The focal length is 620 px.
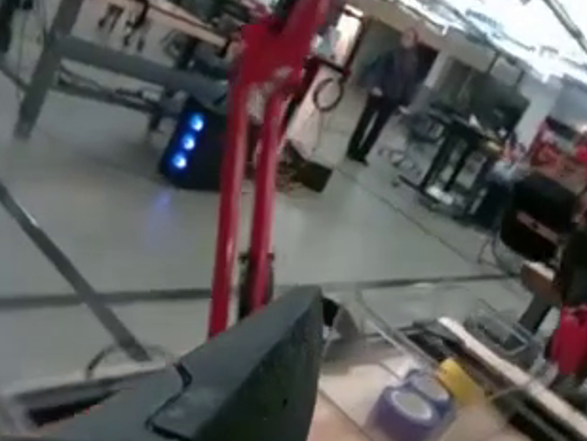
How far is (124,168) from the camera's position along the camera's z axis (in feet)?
11.703

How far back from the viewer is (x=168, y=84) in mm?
3436

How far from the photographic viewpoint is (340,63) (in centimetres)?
519.8

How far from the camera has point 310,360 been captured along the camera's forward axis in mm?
98

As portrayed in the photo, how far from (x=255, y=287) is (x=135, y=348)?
71.92 inches

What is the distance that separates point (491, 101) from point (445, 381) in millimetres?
4736

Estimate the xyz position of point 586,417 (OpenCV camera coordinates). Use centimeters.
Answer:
(40.5, 27.5, 79.6)

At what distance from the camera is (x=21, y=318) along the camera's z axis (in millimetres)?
2055

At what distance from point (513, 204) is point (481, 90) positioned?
195.41 inches

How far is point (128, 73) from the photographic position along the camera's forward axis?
3.279 metres

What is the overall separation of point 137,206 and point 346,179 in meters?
2.443

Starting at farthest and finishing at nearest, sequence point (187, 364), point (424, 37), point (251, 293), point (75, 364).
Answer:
point (424, 37), point (75, 364), point (251, 293), point (187, 364)

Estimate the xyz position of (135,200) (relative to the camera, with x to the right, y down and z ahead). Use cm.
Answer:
(-75.7, -9.9, 325.2)

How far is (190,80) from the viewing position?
349.6cm

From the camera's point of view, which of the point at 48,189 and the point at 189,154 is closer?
the point at 48,189

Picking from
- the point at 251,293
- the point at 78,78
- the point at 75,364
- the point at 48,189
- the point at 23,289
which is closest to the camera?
the point at 251,293

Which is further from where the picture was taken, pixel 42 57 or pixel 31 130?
pixel 31 130

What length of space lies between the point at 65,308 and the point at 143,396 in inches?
88.72

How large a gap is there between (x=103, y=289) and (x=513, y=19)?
3942 mm

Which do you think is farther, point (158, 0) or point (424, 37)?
point (424, 37)

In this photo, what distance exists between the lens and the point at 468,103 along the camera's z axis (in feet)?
16.573

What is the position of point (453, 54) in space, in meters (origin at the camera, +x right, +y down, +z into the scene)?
(1.335, -1.394, 5.002)

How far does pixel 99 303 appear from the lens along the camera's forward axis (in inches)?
90.32
